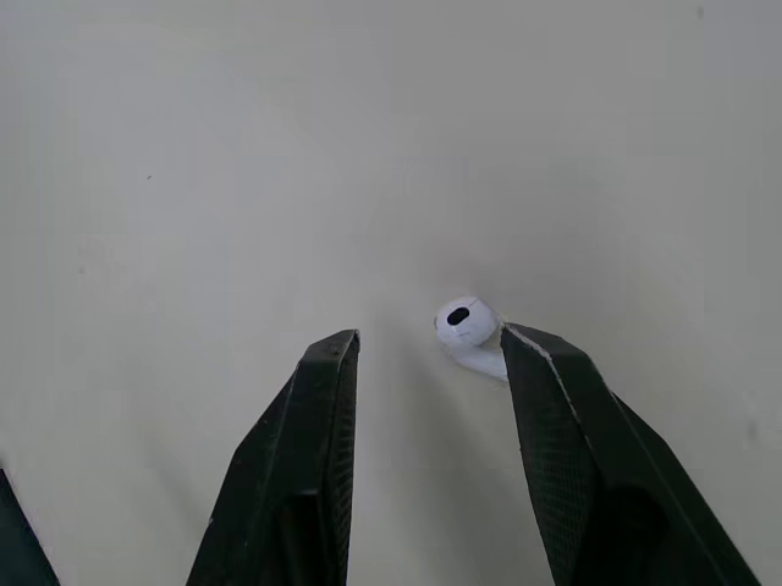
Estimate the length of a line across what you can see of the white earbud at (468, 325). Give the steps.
Physical span ≈ 1.8 cm
Edge pixels: (465, 297), (473, 368)
Apparent span = √((473 − 465)² + (368 − 297)²) = 71 px
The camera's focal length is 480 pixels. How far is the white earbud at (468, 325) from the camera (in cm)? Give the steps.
Distance = focal length × physical span ÷ apparent span = 480 × 1.8 ÷ 71 = 12.2 cm
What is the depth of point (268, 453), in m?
0.064
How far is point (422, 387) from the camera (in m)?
0.121
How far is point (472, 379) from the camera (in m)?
0.122
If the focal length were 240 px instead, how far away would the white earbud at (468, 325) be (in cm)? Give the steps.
Distance = focal length × physical span ÷ apparent span = 240 × 1.8 ÷ 71 = 6.1 cm
